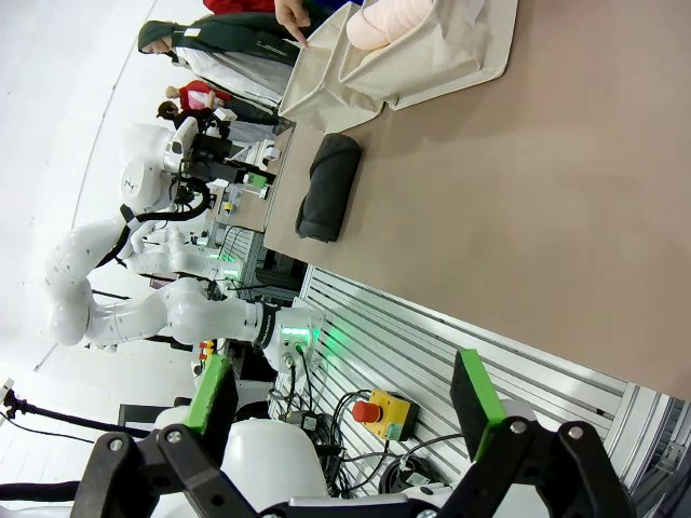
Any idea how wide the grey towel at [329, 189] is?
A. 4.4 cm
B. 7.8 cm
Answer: B
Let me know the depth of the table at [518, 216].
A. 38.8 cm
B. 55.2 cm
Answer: A
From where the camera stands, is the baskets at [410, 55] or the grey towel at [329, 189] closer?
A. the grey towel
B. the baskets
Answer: B
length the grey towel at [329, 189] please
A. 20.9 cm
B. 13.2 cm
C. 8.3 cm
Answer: A
